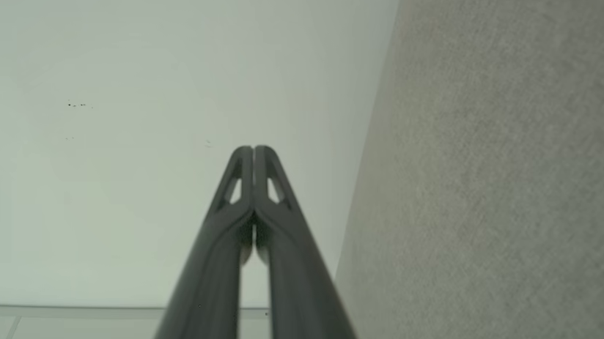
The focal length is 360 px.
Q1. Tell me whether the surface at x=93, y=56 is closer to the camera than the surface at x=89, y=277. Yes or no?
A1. yes

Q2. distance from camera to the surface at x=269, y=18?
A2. 52.3cm

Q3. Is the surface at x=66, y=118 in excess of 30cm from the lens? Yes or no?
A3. yes

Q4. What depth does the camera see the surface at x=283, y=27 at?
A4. 53.4cm

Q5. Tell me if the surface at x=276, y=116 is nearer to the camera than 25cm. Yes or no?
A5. no

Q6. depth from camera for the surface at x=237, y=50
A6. 54.1cm

